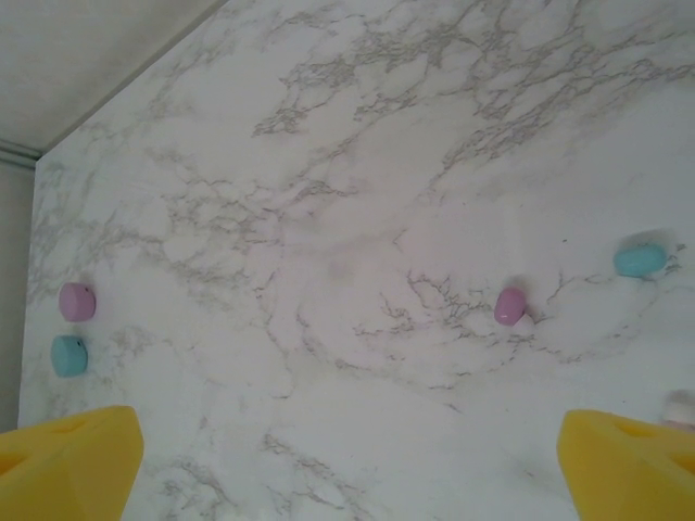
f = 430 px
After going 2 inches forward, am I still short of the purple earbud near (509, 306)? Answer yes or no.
Yes.
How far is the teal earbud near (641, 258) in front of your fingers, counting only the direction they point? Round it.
5 inches or so.
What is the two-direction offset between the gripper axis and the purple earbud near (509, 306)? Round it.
Go 3 inches right and 2 inches down.
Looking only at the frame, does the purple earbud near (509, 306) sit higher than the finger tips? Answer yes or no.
Yes.
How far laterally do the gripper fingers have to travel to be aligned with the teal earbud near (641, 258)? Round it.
About 5 inches right.
